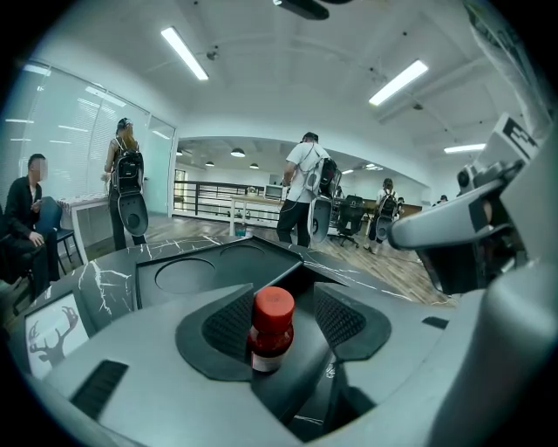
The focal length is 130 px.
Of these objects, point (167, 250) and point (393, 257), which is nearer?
point (167, 250)

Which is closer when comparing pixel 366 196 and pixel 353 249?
pixel 353 249

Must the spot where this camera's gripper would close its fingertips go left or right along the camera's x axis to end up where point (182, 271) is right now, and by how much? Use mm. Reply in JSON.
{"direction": "left", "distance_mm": 144}

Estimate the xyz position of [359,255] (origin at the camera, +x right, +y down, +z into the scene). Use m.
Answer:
(1.492, 0.649, 2.273)

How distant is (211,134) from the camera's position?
2635 mm

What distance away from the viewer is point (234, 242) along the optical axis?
0.869 ft

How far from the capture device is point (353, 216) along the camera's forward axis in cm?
237.6

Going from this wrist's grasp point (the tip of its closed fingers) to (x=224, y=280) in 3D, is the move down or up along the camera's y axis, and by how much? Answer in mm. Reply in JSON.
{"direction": "down", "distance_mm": 25}

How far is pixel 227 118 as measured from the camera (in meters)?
2.569

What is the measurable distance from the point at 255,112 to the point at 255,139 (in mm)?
683

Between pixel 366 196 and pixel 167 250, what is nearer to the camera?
pixel 167 250

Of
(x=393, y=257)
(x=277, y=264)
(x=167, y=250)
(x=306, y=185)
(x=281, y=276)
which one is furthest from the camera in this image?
(x=393, y=257)

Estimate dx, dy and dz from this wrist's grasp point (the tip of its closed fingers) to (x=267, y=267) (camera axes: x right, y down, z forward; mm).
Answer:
(-31, 20, 93)

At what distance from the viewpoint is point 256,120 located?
2.622 meters

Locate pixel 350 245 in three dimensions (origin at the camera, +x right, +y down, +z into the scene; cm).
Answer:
(154.4, 54.8, 276.3)

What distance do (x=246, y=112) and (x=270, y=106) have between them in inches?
23.66

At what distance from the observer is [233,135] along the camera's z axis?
2.683 meters

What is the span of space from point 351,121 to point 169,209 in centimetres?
523.5

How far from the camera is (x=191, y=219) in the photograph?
297.8cm

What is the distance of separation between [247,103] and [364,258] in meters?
4.263

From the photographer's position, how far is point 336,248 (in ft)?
8.204

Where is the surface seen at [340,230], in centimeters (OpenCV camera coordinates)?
(125.8, 18.2, 268.5)

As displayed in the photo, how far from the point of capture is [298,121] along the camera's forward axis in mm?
2669

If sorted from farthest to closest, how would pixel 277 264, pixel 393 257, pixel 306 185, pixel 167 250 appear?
pixel 393 257 → pixel 306 185 → pixel 167 250 → pixel 277 264

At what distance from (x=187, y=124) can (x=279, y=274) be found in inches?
168.17

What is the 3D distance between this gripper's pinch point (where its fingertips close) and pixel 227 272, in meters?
0.108

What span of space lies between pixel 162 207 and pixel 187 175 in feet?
8.445
